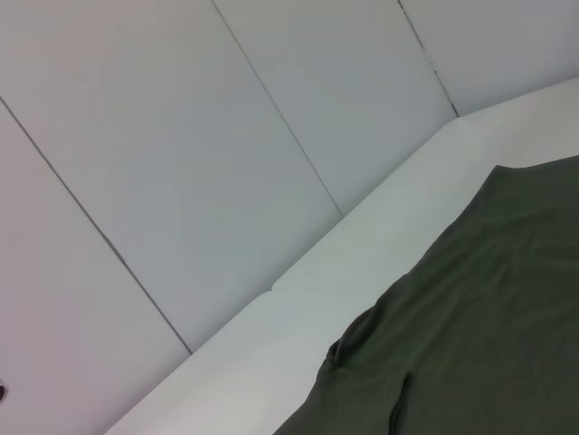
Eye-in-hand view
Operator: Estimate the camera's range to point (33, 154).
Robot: 0.775 metres
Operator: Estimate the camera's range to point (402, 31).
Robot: 1.141 metres
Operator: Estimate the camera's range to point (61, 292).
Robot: 0.788 metres
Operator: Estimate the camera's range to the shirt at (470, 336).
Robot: 0.480 metres
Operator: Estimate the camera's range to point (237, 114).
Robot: 0.947 metres
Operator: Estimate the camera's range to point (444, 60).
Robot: 1.145 metres
